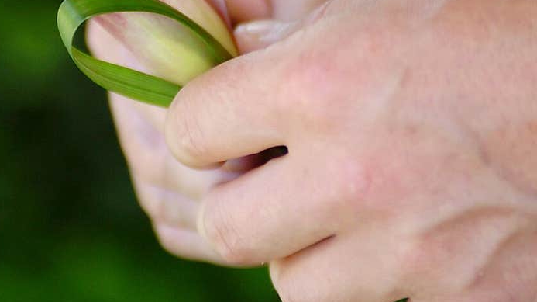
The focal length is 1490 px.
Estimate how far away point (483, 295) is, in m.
0.344
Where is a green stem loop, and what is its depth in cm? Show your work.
Location: (113, 71)
Edges: (59, 15), (222, 62)
Span in the image = √((222 - 59)² + (62 - 15)²) = 170 px
True span ≈ 4.1 cm
Distance from the camera = focal length × true span / span in the image = 1490 × 4.1 / 170 = 35.9 cm
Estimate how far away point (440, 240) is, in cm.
33.9
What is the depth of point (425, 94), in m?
0.329
